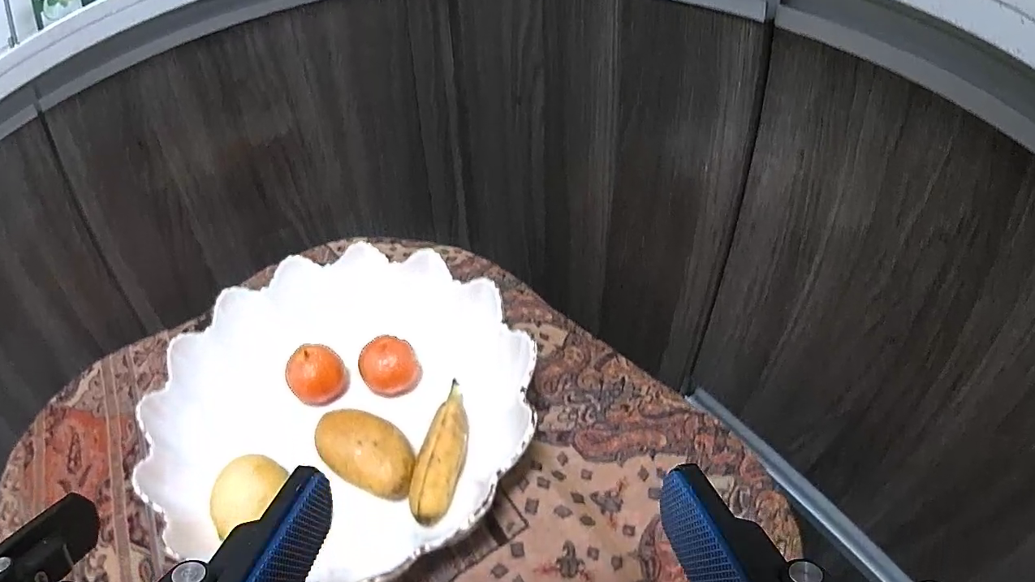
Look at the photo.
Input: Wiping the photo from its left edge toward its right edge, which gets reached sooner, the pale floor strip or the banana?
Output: The banana.
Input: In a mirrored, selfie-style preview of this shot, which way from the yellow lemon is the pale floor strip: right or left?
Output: Left.
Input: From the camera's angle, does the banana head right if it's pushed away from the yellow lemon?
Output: Yes.
